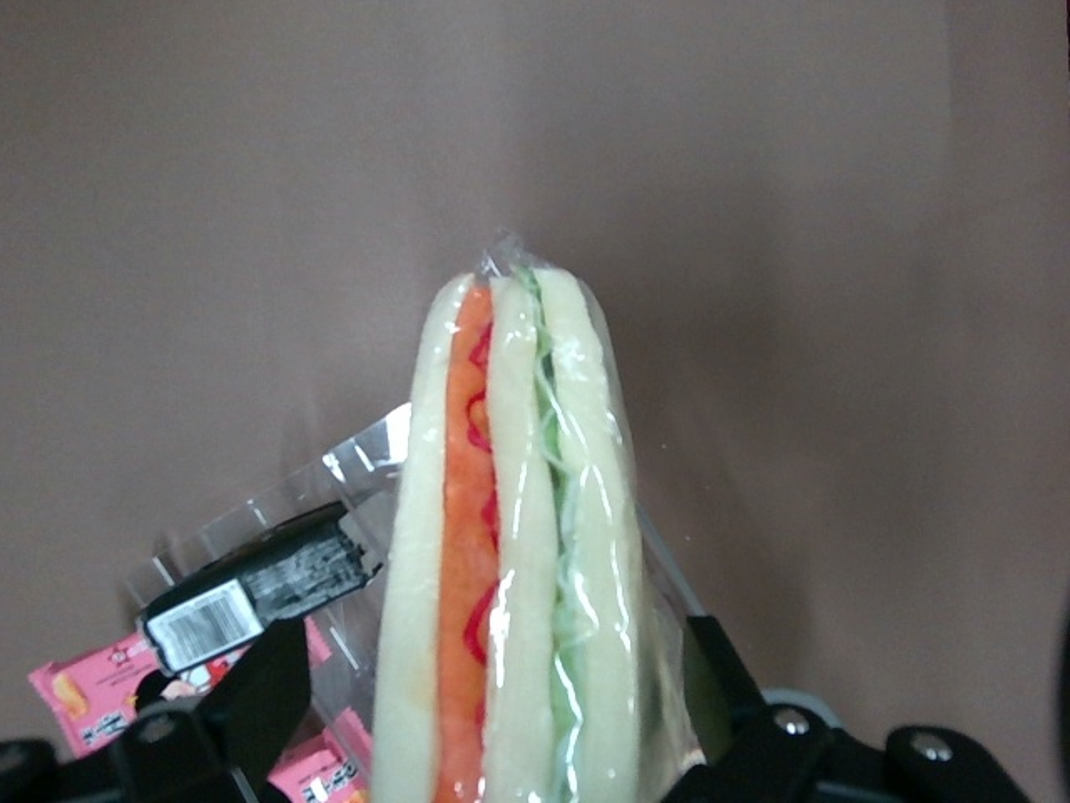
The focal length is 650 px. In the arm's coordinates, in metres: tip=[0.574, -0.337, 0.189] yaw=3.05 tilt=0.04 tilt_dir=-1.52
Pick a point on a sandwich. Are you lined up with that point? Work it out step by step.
Sandwich: at (512, 567)
Where the gripper would land: (501, 623)
Error right in the image ~ 0.004 m
Error up in the image ~ 0.020 m
Image right, in the arm's axes = (cos(yaw), sin(yaw)) = (cos(3.05), sin(3.05)) = (-0.996, 0.091)
Image up, in the arm's axes = (-sin(yaw), cos(yaw)) = (-0.091, -0.996)
Move = error right * image right + error up * image up = 0.004 * (-0.996, 0.091) + 0.020 * (-0.091, -0.996) = (-0.006, -0.020) m
Goal = tip + move = (0.574, -0.337) + (-0.006, -0.020) = (0.568, -0.357) m
Length of the move = sqrt((-0.006)**2 + (-0.020)**2) = 0.021 m
Lined up (within 0.02 m)? 0.021 >= 0.02, so no
